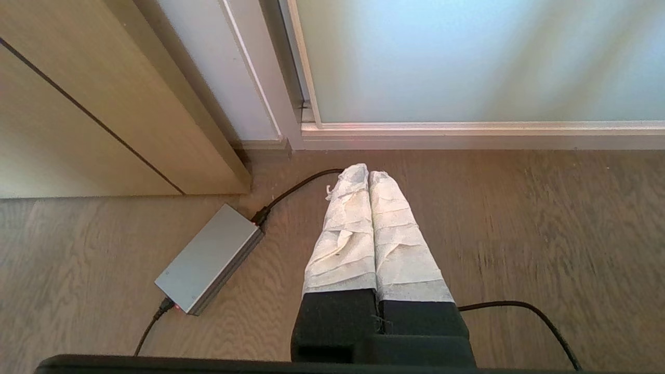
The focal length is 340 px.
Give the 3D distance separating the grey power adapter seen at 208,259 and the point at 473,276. about 52.4 cm
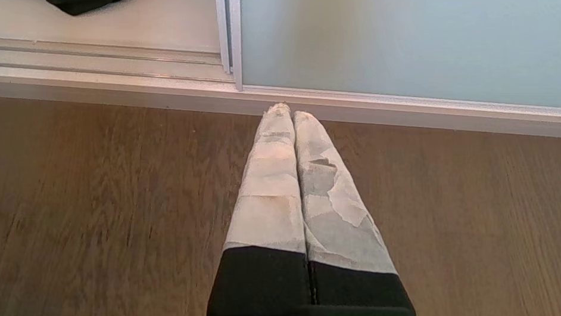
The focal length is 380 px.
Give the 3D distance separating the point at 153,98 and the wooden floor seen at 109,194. about 20.4 cm
